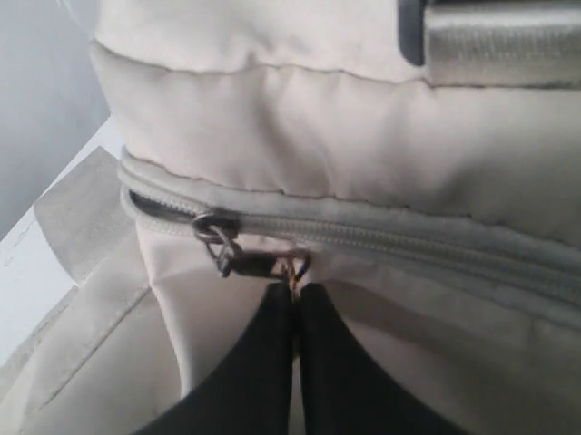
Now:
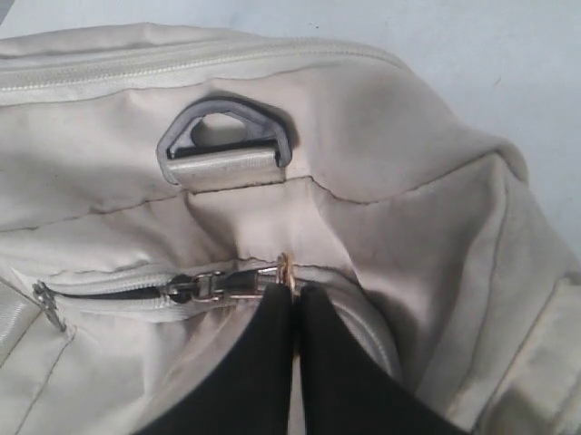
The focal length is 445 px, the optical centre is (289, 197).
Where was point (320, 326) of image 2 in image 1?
on the gripper
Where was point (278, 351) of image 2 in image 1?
on the gripper
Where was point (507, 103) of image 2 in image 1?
out of view
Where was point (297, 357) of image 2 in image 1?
on the gripper
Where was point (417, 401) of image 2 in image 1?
on the gripper
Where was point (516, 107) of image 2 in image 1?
out of view
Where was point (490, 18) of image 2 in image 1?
out of view
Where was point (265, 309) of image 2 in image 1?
on the gripper
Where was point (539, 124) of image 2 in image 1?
out of view
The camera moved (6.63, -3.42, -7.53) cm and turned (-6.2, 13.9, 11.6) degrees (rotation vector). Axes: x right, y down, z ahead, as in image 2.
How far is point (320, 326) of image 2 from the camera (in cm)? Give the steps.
Same point in image 1: it moves with the camera, so can't triangulate
Depth ≈ 9.2 cm
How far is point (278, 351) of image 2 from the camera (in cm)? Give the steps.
Same point in image 1: it moves with the camera, so can't triangulate
Depth ≈ 8.4 cm
